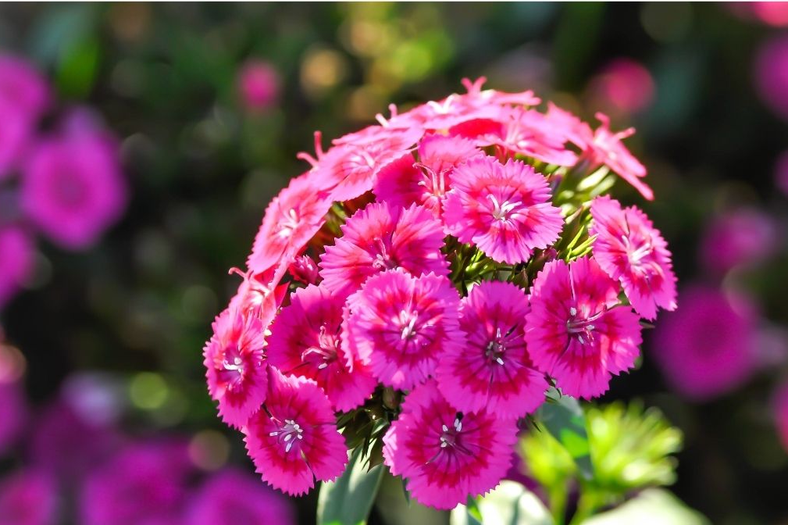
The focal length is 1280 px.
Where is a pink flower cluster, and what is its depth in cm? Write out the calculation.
Pixel: (436, 294)
Opposite edges: (230, 424), (639, 162)
Apparent size = sqrt((639 - 230)**2 + (424 - 162)**2) = 486 px
Real size ~ 8.3 cm
Distance from the camera = focal length * real size / apparent size = 1280 * 8.3 / 486 = 21.9 cm
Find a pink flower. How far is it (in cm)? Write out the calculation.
Pixel: (580, 328)
Opposite edges: (560, 261), (599, 394)
Apparent size = sqrt((599 - 560)**2 + (394 - 261)**2) = 139 px
Real size ~ 2.3 cm
Distance from the camera = focal length * real size / apparent size = 1280 * 2.3 / 139 = 21.2 cm
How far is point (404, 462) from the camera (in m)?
0.213
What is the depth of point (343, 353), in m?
0.214
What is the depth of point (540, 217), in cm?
22.2
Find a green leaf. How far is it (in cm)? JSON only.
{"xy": [345, 516], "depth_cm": 25.2}
